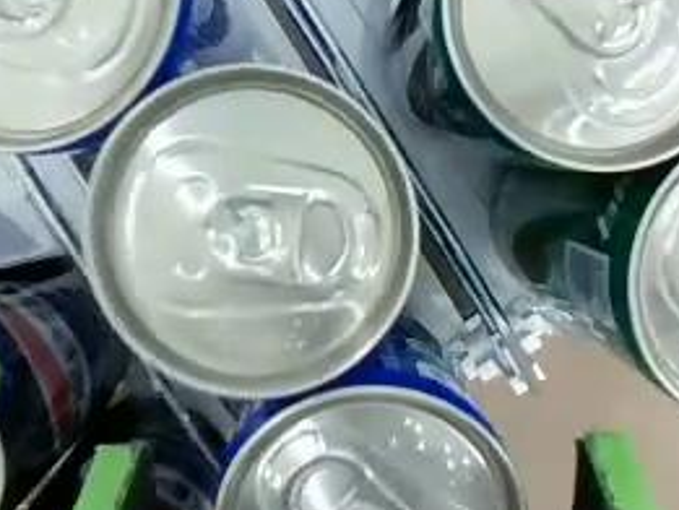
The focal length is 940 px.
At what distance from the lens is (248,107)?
0.467 feet

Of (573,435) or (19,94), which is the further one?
(573,435)

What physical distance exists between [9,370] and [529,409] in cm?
17.4

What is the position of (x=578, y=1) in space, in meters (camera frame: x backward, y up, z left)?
(-0.141, 0.040, -0.038)

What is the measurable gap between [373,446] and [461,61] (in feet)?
0.205

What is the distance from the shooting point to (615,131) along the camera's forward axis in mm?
144

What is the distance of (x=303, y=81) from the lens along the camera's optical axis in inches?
5.57

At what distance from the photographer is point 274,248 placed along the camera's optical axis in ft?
0.474

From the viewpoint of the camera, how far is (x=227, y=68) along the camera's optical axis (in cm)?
14.0

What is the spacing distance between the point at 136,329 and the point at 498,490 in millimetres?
65

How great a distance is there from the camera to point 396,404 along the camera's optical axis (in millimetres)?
148

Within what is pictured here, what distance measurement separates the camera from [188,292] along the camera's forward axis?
0.146 meters

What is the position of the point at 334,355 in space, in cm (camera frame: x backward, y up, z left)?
(-14.7, -1.6, 0.1)

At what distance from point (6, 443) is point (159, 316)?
48mm

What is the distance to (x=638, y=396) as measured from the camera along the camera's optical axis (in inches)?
11.66

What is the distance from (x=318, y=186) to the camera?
143mm

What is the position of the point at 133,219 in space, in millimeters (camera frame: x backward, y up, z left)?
(-145, 5, 32)
